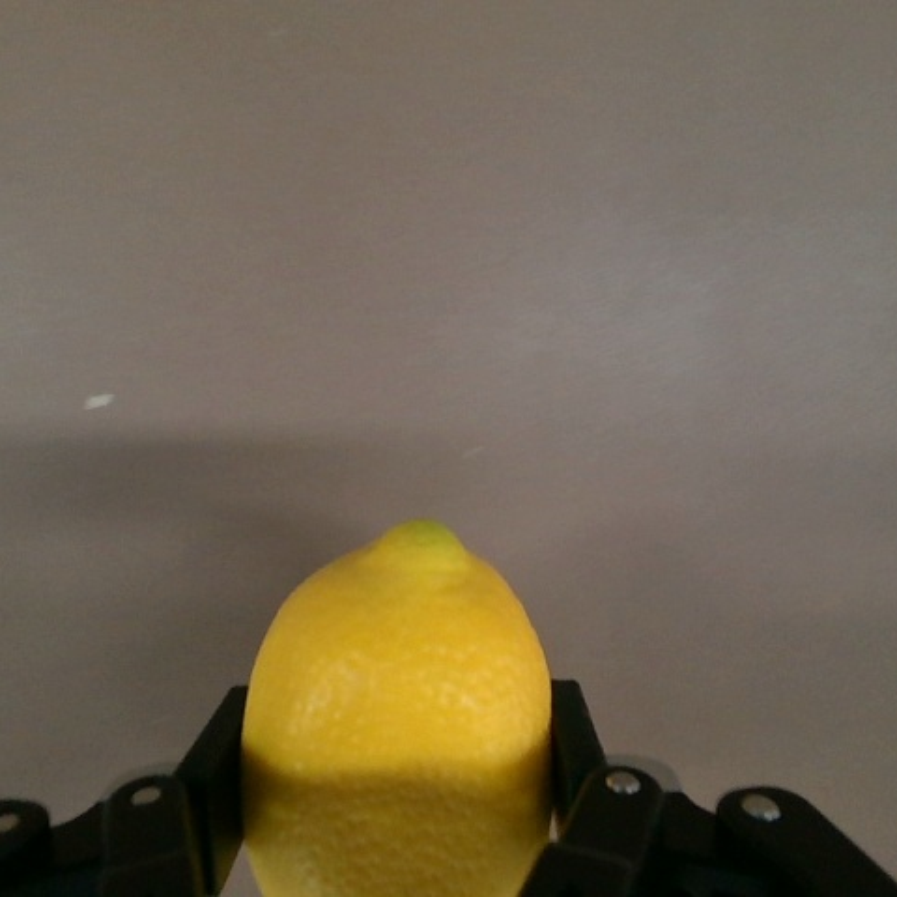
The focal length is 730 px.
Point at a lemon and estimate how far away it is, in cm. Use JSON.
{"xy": [398, 714], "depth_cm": 12.2}
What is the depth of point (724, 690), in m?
0.263
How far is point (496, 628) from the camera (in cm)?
13.6
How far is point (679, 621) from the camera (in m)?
0.260
